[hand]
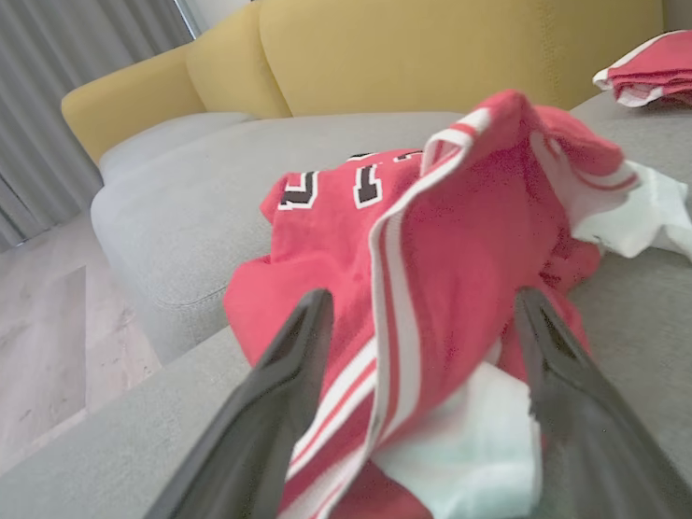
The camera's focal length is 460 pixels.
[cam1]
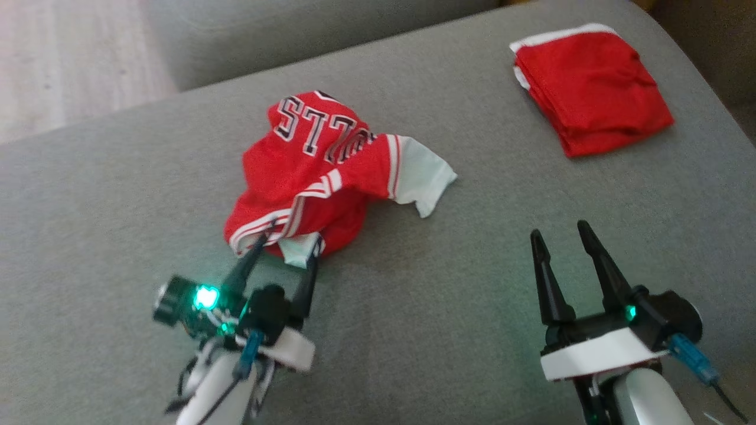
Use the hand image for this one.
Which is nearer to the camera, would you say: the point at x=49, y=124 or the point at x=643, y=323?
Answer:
the point at x=643, y=323
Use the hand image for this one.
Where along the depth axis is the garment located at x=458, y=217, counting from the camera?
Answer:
0.14 m
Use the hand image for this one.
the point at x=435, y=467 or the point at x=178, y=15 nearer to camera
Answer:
the point at x=435, y=467
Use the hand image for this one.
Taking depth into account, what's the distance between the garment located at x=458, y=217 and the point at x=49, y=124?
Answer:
3.58 m
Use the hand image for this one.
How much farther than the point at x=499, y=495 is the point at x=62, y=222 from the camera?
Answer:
3.13 m
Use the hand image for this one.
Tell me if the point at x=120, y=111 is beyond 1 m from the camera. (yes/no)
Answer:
yes
